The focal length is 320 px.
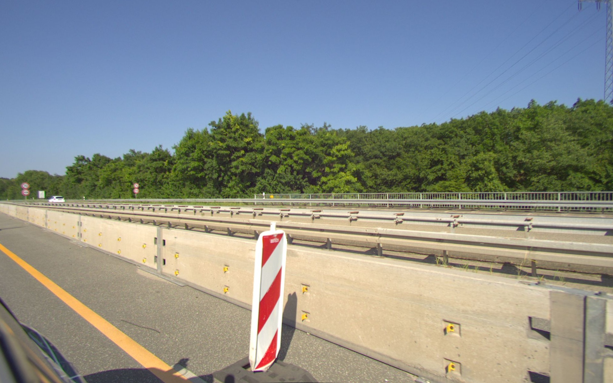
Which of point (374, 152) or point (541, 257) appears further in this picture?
point (374, 152)

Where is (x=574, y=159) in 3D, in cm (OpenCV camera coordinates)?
(2281, -254, 2660)

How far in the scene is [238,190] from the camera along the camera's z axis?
36.3 m

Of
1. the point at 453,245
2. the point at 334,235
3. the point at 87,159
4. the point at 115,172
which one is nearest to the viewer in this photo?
the point at 453,245

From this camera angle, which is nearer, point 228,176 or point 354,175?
point 354,175

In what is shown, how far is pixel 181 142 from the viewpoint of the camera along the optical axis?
42894 millimetres

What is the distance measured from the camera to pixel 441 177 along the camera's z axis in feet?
119

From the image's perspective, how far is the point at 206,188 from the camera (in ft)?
134

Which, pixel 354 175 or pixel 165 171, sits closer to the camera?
pixel 354 175

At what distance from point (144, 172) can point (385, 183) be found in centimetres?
3899

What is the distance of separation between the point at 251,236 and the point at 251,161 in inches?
1039

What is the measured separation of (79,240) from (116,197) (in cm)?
5850

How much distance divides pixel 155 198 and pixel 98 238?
4314 centimetres

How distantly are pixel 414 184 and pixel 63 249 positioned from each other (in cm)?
3910

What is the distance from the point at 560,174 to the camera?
109 ft

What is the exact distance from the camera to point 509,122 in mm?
37448

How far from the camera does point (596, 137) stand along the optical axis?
28.7 metres

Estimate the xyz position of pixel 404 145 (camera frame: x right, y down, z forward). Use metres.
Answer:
(14.82, -6.33, 45.92)

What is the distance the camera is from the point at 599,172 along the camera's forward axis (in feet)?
83.5

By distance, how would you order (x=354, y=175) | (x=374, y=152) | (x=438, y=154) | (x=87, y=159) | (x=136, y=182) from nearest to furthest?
(x=354, y=175), (x=438, y=154), (x=374, y=152), (x=136, y=182), (x=87, y=159)

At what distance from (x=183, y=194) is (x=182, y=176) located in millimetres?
4122

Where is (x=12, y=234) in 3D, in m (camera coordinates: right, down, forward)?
(-11.66, 1.74, 12.86)

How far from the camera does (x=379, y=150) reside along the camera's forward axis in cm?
4717
